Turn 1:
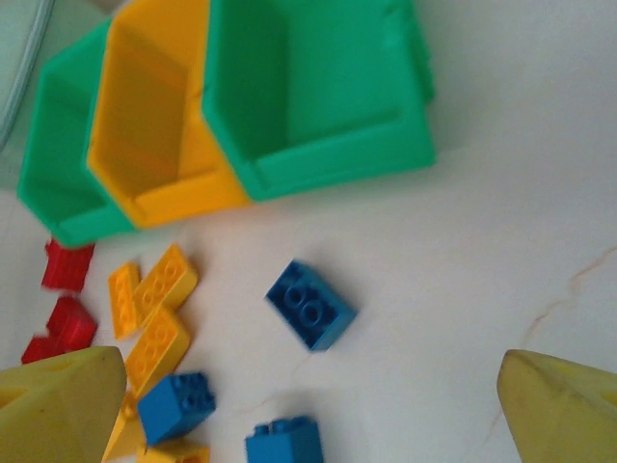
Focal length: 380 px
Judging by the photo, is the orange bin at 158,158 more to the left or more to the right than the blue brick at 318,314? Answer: Left
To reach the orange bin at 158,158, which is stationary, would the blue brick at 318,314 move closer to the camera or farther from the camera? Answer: Farther
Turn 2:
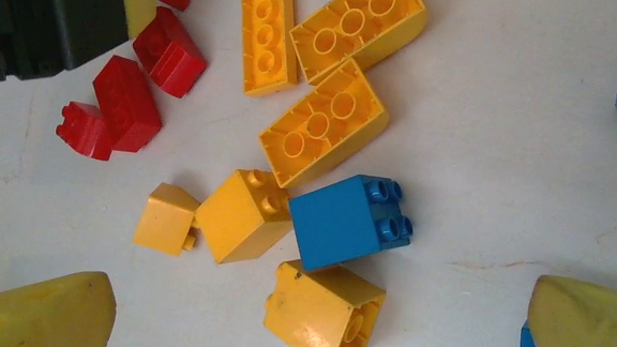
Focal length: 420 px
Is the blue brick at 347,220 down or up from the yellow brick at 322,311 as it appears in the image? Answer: Up
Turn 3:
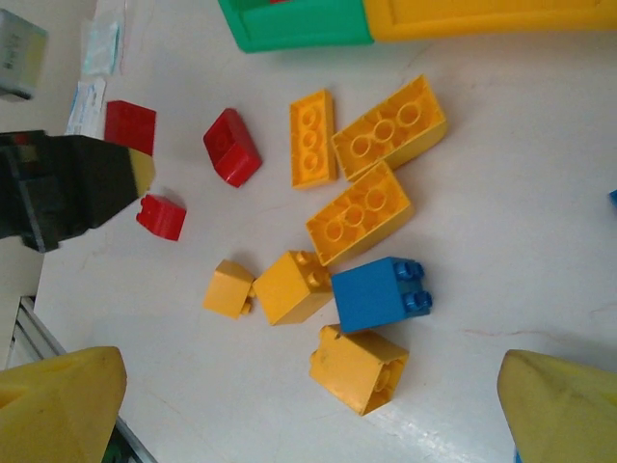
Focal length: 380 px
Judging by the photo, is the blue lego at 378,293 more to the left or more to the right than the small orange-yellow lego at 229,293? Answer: Right
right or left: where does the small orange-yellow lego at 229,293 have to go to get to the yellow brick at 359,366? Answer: Right
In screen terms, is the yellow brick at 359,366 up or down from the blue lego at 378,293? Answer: Down
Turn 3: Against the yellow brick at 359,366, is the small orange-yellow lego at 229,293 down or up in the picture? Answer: Up
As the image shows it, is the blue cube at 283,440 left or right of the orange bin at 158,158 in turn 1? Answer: Right
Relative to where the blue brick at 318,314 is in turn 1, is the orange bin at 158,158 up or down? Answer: Up
